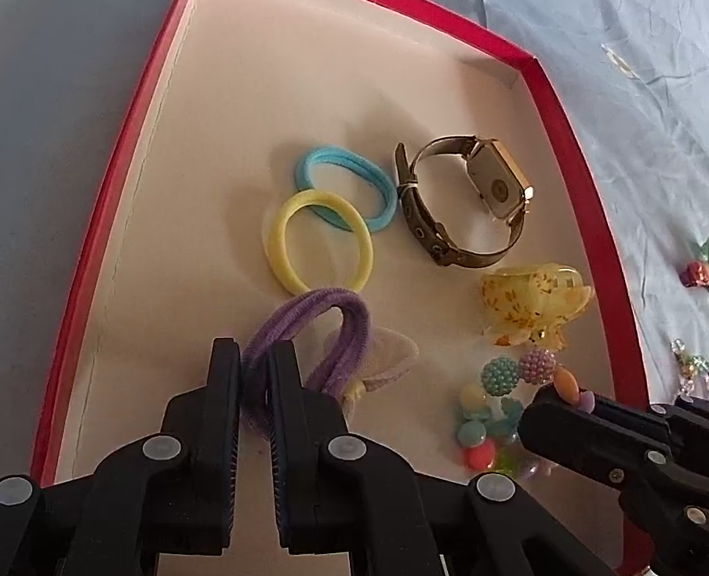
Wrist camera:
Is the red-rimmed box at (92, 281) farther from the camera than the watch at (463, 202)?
No
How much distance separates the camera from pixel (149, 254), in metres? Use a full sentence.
The range from the camera to pixel (149, 254) is 0.138 metres.
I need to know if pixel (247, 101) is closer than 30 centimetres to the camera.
Yes
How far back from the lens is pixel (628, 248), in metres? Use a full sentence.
The distance between the lens and pixel (628, 248) is 0.268 metres.
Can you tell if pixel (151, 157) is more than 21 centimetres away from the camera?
No
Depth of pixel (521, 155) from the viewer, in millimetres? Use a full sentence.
Looking through the camera, pixel (521, 155) is about 250 millimetres away.
